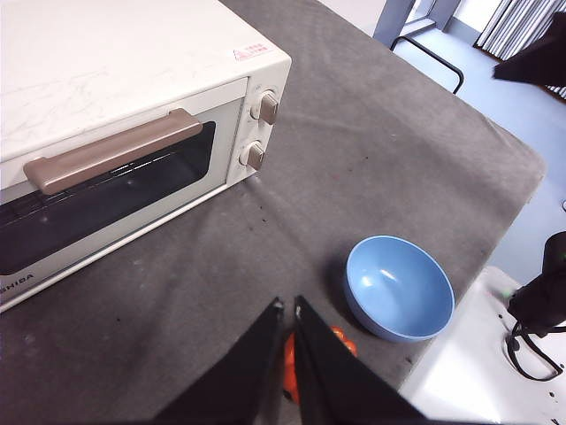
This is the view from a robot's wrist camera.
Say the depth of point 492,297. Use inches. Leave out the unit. 22.6
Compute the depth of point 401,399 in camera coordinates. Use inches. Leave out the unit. 2.8
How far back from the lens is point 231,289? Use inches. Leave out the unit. 18.7
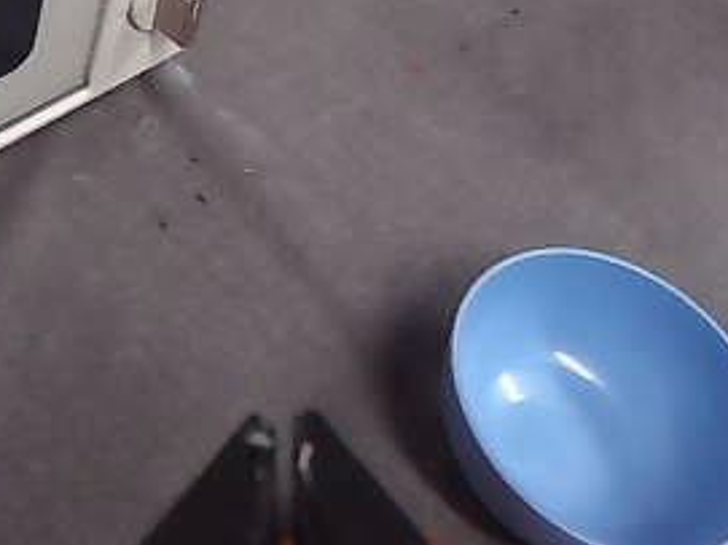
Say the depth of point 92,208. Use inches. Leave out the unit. 20.7
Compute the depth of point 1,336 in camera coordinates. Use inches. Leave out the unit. 18.8
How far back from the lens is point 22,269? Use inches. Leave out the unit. 19.6
